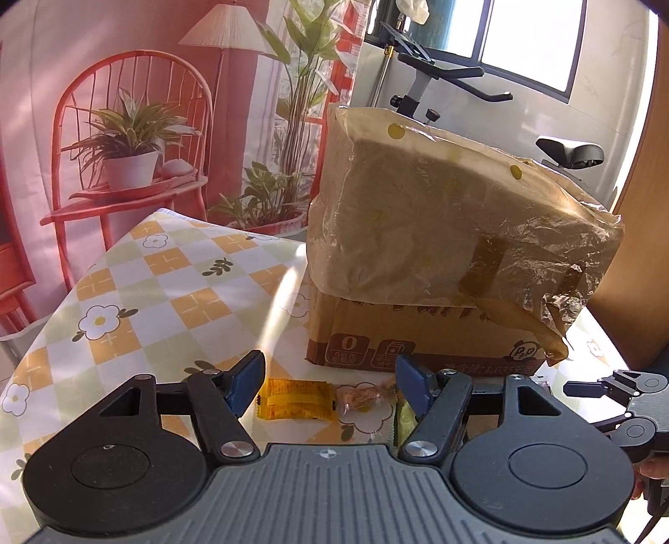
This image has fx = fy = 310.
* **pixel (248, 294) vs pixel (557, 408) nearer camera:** pixel (557, 408)
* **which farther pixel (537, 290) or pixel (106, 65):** pixel (106, 65)
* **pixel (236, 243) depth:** 45.0 cm
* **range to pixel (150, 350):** 26.9 cm
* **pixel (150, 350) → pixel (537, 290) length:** 36.9 cm
